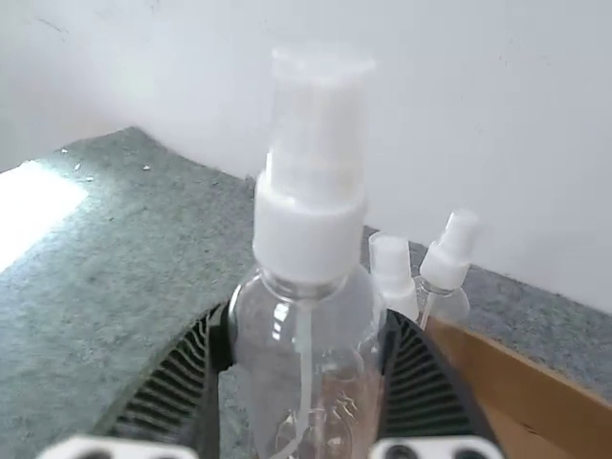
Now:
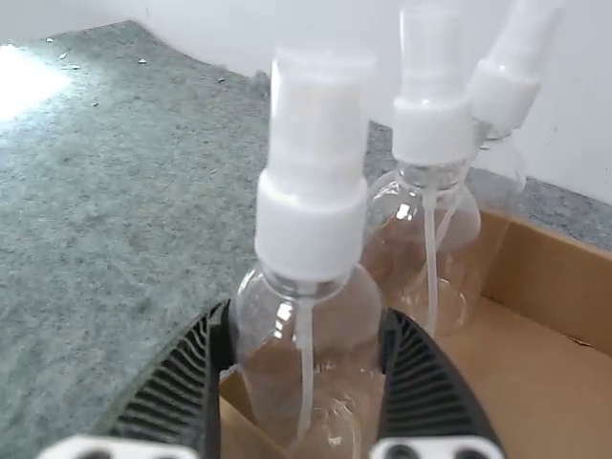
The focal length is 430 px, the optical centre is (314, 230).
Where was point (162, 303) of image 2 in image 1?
hidden
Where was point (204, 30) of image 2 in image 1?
[199, 136]
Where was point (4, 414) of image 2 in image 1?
out of view
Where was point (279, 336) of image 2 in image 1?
moved
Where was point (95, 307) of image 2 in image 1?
hidden
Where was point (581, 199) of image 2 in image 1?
[518, 284]
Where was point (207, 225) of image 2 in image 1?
hidden
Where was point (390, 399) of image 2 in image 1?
on the gripper
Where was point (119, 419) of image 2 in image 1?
on the gripper
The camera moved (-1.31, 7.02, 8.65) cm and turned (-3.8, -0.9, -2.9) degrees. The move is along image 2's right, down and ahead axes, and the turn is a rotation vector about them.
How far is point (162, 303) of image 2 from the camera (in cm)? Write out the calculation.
Match in image 1: hidden, so can't triangulate
Depth ≈ 27.5 cm
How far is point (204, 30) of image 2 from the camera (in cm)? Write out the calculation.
Match in image 1: (199, 136)
Lens distortion: small
Without the rotation = (199, 136) rotated by (3.8, 0.9, 2.9) degrees = (210, 100)
Shift in y = 100 - 30 = 70 px
Pixels from centre = 100 - 230 = -130 px
Depth = (focal length * move down - pixels from centre * move ahead) / shift = (430 * 7.02 - (-130) * 8.65) / 70 = (3018.6 - (-1124.5)) / 70 = 4143.1 / 70 = 59.2 cm
